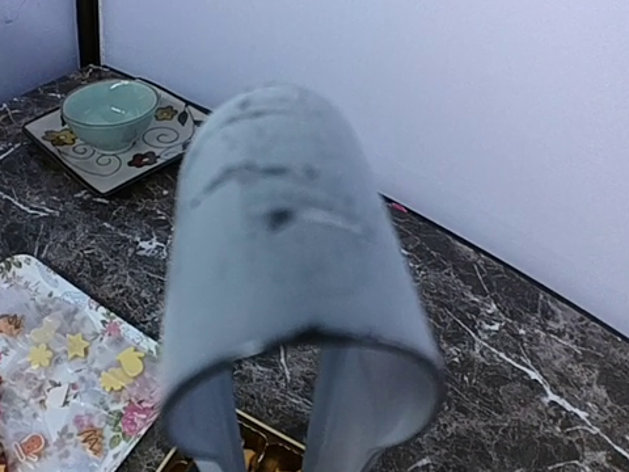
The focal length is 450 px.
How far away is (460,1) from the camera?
1.356 ft

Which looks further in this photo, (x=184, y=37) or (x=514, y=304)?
(x=184, y=37)

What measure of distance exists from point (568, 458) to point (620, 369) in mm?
163

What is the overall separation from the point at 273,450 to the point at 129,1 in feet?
2.248

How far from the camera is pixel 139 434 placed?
27.8cm

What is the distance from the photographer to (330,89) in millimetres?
548

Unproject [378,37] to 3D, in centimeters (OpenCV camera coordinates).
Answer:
(7.6, -22.8, 48.1)

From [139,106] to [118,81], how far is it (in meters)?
0.057

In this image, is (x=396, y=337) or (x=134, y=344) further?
(x=134, y=344)

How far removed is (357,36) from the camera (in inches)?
19.38

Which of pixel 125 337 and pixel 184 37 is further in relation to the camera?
pixel 184 37

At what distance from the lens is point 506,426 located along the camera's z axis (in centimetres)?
36.2

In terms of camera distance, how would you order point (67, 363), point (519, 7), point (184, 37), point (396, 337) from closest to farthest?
1. point (396, 337)
2. point (67, 363)
3. point (519, 7)
4. point (184, 37)

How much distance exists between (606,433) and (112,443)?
1.531 ft

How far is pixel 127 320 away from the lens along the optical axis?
0.360 m

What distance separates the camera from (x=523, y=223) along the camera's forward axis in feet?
1.673

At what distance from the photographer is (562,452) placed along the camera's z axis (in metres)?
0.350

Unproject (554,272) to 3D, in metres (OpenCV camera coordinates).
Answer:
(0.307, 0.044, 0.517)

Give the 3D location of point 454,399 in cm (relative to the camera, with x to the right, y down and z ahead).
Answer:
(12.8, 14.5, 37.5)

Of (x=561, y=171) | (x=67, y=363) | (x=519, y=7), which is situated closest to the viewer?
(x=67, y=363)

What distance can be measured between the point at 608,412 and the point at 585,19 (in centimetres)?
40.5

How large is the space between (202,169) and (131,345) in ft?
1.052

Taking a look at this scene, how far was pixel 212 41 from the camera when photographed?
1.934 ft
